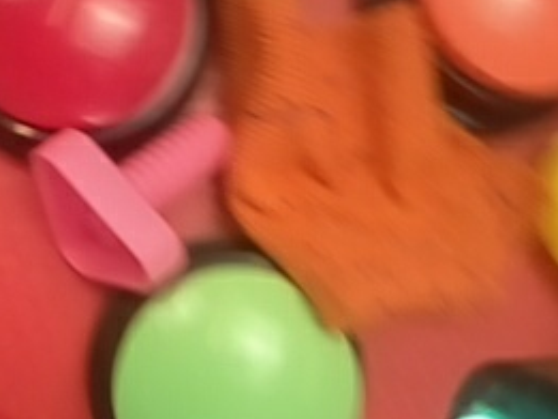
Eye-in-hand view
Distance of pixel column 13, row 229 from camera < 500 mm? Yes
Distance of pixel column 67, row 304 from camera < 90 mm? No
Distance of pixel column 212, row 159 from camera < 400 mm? Yes
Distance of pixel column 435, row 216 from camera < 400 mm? Yes
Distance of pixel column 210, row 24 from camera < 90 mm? No
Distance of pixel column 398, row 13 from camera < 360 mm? Yes
